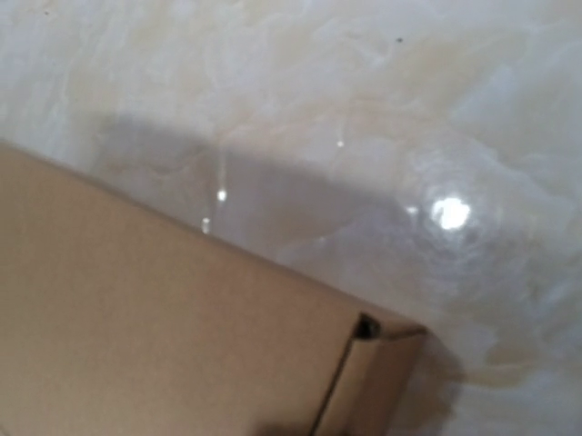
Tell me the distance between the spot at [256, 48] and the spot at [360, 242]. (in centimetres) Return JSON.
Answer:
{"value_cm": 9.3}
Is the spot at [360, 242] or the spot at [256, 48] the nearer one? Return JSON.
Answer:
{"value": "spot at [360, 242]"}
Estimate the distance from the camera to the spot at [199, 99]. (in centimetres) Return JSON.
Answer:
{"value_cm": 19.3}
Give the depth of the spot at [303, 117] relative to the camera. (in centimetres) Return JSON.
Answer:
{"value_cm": 16.5}
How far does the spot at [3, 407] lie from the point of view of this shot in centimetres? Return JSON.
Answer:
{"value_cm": 13.6}
